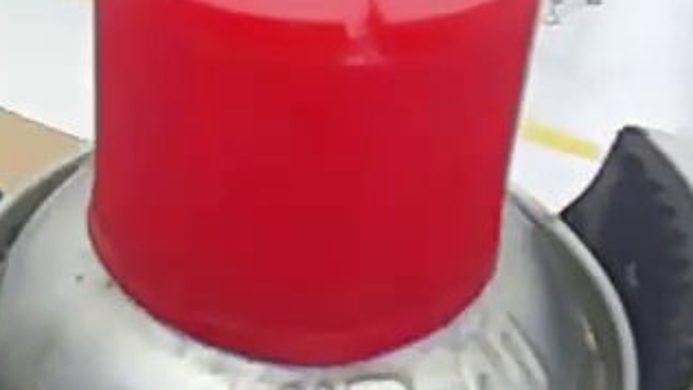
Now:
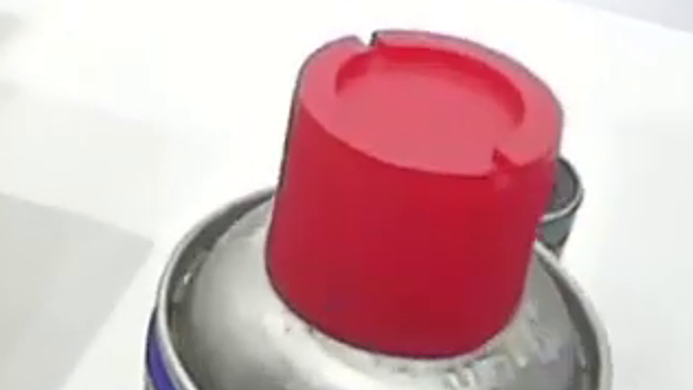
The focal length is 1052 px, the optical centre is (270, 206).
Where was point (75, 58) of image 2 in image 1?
out of view
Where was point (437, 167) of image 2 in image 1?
moved
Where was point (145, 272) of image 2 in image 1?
out of view
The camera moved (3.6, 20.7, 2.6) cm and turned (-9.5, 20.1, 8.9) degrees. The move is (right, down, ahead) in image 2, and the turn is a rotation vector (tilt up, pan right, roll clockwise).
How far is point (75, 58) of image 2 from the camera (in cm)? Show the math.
Match in image 1: out of view, so can't triangulate
Depth ≈ 49.5 cm
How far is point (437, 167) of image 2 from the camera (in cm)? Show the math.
Match in image 1: it moved, so can't triangulate
Depth ≈ 11.0 cm
